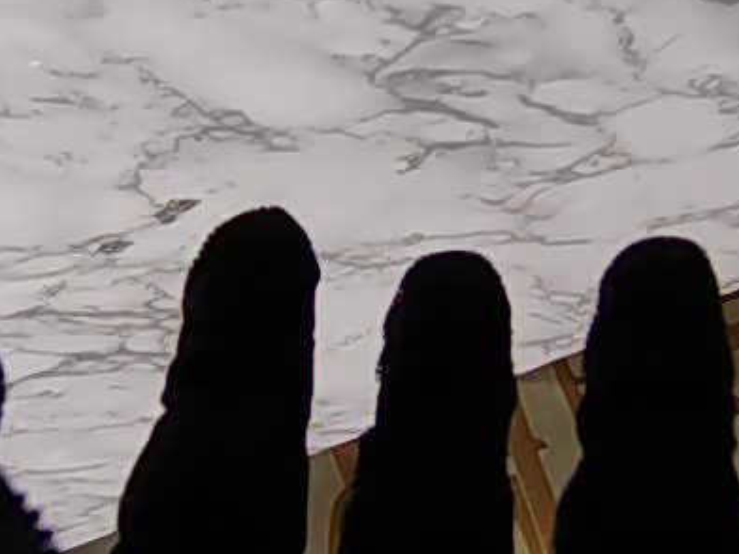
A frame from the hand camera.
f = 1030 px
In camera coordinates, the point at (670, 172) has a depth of 0.317m.
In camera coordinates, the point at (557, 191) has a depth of 0.312m.
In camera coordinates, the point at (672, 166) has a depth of 0.314m.
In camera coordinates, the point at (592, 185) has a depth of 0.314m.
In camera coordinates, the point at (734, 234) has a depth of 0.383m.
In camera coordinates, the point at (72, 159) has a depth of 0.237m.
